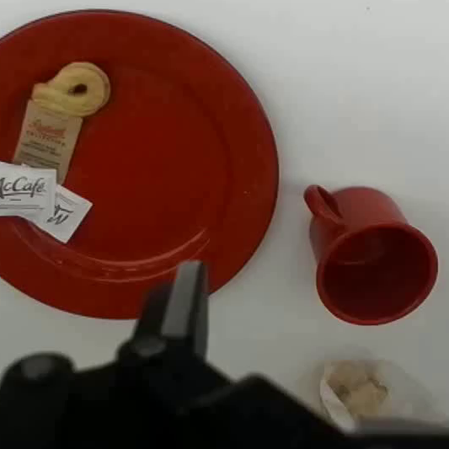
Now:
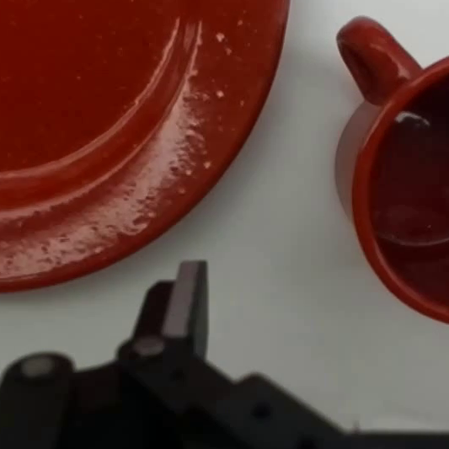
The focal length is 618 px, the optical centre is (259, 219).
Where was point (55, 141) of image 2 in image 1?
[164, 242]
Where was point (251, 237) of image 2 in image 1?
[267, 272]
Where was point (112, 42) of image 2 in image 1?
[188, 194]
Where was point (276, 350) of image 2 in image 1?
[285, 320]
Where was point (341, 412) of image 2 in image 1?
[320, 343]
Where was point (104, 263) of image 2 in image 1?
hidden
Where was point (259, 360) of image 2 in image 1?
[277, 325]
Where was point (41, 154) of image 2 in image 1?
[158, 248]
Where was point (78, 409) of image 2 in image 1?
on the gripper
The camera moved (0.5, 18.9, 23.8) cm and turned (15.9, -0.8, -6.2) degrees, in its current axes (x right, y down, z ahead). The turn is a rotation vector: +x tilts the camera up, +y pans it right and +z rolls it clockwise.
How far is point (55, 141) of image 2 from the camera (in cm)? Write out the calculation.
Same point in image 1: (164, 242)
Lens distortion: small
With the camera's turn undone = (164, 242) rotated by (-15.9, 0.8, 6.2) degrees = (157, 409)
Shift in y = 409 − 141 = 268 px
Pixels from centre = 409 − 219 = 190 px
Depth = (focal length × move down − pixels from centre × move ahead) / shift = (618 × 18.9 − 190 × 23.8) / 268 = (11680.2 − 4522) / 268 = 7158.2 / 268 = 26.7 cm
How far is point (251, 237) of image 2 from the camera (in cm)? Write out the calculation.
Same point in image 1: (267, 272)
Lens distortion: small
With the camera's turn undone = (267, 272) rotated by (-15.9, 0.8, 6.2) degrees = (261, 455)
Shift in y = 455 − 237 = 218 px
Pixels from centre = 455 − 219 = 236 px
Depth = (focal length × move down − pixels from centre × move ahead) / shift = (618 × 18.9 − 236 × 23.8) / 218 = (11680.2 − 5616.8) / 218 = 6063.4 / 218 = 27.8 cm
